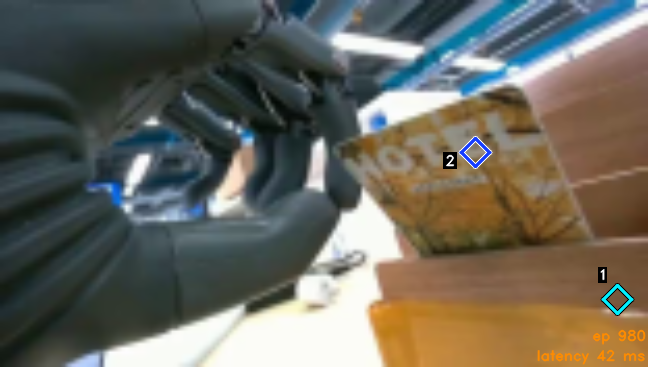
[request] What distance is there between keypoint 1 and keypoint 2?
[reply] about 0.05 m
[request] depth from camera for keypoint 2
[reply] about 0.08 m
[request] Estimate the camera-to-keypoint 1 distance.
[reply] about 0.07 m
